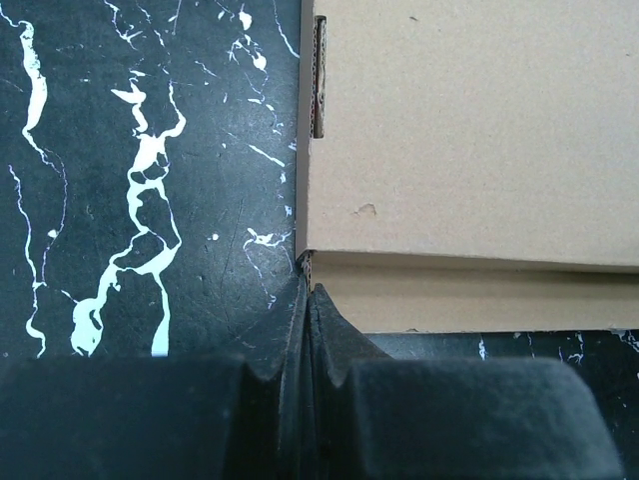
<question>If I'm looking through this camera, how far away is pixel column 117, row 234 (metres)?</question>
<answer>~0.153 metres</answer>
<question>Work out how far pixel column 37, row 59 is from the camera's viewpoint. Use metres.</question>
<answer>~0.160 metres</answer>
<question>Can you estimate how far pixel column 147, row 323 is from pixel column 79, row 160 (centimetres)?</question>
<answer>~7.1 centimetres</answer>
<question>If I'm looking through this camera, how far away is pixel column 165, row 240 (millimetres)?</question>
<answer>~155 millimetres</answer>
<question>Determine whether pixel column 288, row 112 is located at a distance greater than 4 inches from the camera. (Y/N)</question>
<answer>Y</answer>
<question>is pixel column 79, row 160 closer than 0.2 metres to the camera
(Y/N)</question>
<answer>Y</answer>
